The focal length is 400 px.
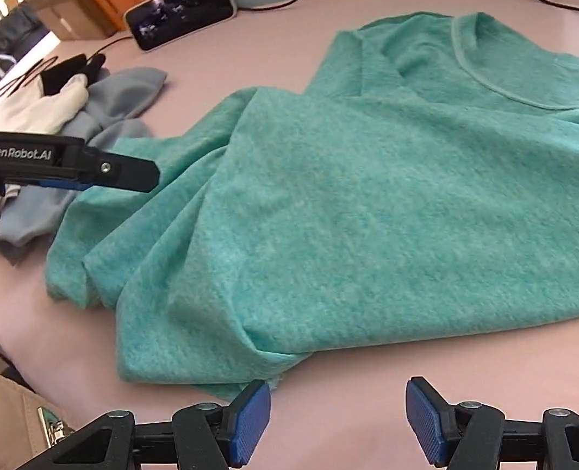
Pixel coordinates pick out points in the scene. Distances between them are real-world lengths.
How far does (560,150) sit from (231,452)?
219mm

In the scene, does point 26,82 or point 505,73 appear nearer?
point 505,73

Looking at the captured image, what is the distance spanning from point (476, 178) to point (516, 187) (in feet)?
0.08

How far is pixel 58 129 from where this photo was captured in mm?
361

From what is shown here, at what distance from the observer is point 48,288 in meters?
0.28

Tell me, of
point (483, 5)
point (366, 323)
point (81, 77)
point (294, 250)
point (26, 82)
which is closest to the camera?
point (366, 323)

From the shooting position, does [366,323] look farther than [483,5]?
No

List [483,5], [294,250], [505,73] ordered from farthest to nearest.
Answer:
1. [483,5]
2. [505,73]
3. [294,250]

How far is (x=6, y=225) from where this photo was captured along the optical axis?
12.74 inches

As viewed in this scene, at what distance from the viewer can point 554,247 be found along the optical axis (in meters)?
0.18

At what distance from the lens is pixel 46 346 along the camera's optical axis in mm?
268

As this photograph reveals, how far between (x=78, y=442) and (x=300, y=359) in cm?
12.2

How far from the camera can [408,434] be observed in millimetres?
155

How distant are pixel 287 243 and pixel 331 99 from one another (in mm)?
111

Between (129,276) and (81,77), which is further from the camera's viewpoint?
(81,77)

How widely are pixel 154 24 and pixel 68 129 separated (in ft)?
0.72

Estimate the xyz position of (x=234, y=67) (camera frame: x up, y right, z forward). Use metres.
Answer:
(0.174, -0.059, 0.392)

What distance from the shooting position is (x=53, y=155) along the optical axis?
16.6 centimetres

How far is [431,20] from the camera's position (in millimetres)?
318

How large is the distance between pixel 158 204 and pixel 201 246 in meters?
0.06

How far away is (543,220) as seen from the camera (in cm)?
18.6

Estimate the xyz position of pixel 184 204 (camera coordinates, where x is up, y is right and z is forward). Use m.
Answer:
(0.020, -0.064, 0.241)

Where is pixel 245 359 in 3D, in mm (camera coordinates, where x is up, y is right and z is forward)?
(-57, -21, 183)
